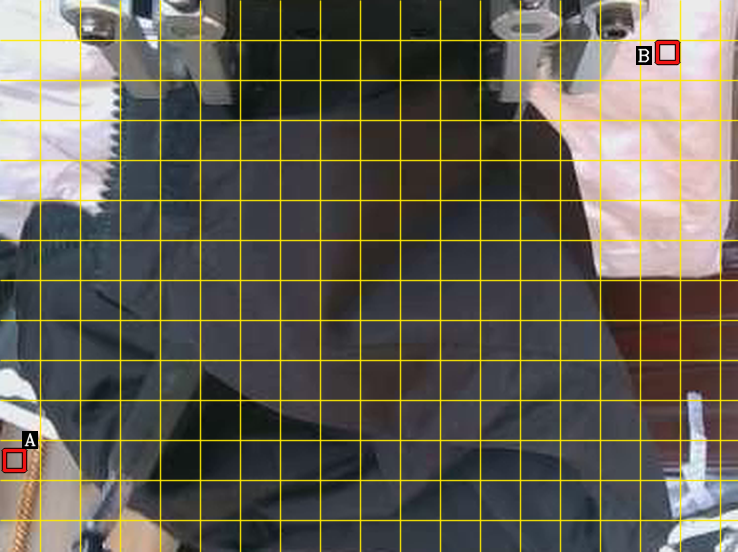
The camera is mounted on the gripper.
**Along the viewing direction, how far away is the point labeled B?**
0.99 m from the camera.

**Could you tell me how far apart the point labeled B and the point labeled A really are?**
~2.36 m

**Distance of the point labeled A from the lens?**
Looks like 2.56 m.

